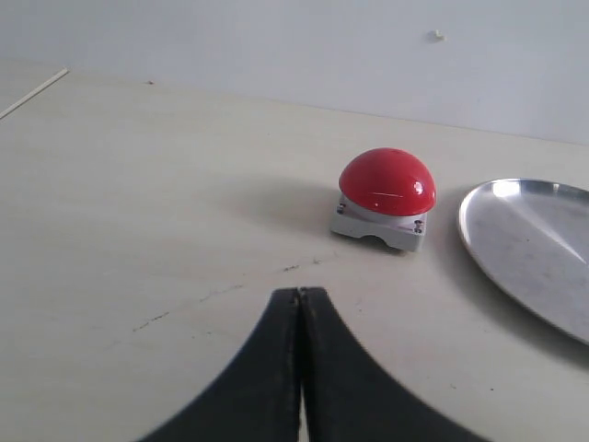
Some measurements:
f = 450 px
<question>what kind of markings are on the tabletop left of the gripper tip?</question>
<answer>Thin dark scuffs or streaks</answer>
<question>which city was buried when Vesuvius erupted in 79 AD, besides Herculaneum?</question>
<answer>Pompeii</answer>
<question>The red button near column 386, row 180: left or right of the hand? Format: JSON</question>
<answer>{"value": "right"}</answer>
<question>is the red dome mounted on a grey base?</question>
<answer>Yes, a grey base</answer>
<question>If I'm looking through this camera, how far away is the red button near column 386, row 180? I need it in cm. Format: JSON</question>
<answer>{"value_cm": 41.0}</answer>
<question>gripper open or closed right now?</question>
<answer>The gripper looks closed, with its dark fingers together.</answer>
